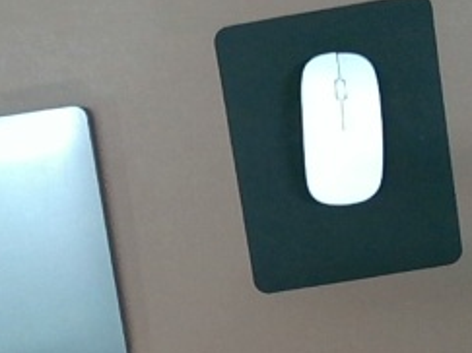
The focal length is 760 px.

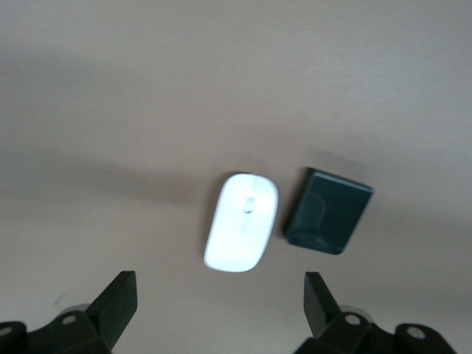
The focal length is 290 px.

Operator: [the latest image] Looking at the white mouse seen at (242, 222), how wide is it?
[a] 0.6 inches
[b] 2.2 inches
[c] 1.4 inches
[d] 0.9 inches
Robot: b
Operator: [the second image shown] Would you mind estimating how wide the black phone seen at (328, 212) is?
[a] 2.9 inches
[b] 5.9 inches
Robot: a
